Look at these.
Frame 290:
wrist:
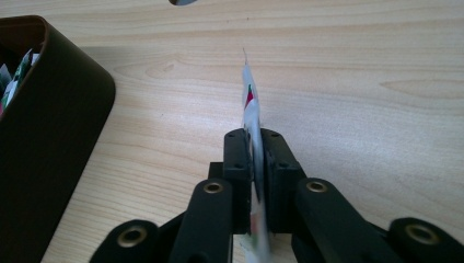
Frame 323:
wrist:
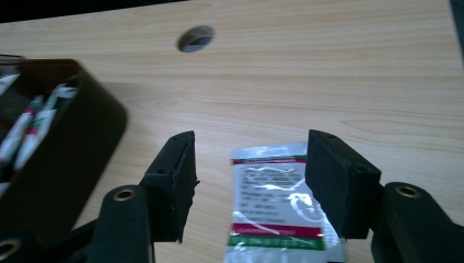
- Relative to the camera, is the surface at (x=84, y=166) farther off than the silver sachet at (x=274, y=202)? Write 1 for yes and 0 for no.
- 1
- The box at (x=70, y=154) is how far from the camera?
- 0.191 meters
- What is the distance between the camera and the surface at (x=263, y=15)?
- 0.283 meters
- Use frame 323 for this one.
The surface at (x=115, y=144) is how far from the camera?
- 0.233 meters
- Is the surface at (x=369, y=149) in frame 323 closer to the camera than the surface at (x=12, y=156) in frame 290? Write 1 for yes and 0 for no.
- 0
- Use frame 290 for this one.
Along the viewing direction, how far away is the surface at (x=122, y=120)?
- 0.198 meters
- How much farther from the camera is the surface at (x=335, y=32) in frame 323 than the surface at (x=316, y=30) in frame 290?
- 0.063 meters
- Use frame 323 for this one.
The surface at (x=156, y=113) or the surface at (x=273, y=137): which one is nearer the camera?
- the surface at (x=273, y=137)
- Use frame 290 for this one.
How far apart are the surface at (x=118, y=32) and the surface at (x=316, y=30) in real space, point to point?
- 0.199 meters
